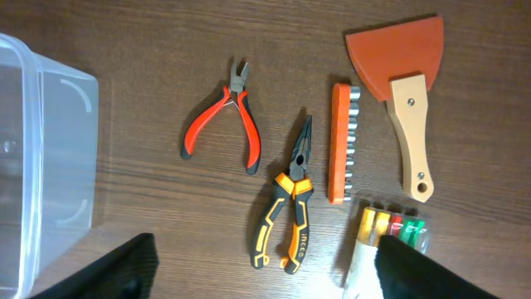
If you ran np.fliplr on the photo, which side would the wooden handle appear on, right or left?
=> left
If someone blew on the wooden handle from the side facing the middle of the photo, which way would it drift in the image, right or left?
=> right
